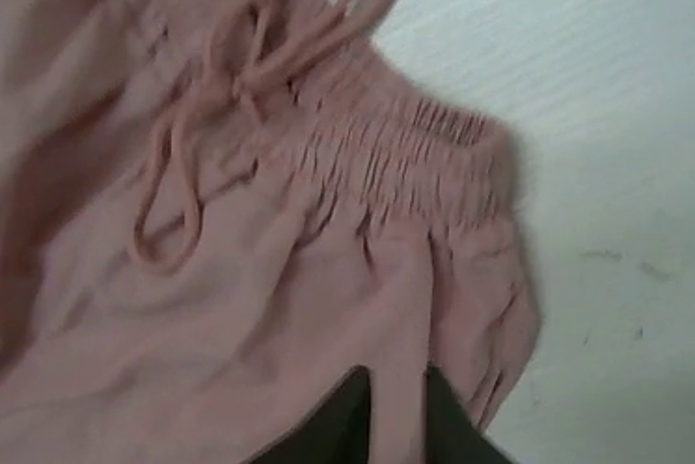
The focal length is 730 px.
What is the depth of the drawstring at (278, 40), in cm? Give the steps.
Physical span ≈ 4.4 cm
Endpoints: (230, 2), (310, 66)
Apparent span = √((310 - 230)² + (66 - 2)²) = 102 px
Distance = focal length · physical span / apparent span = 730 · 4.4 / 102 = 31.5 cm
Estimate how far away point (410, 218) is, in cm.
30.7
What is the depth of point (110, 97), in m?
0.322
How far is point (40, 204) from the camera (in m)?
0.336
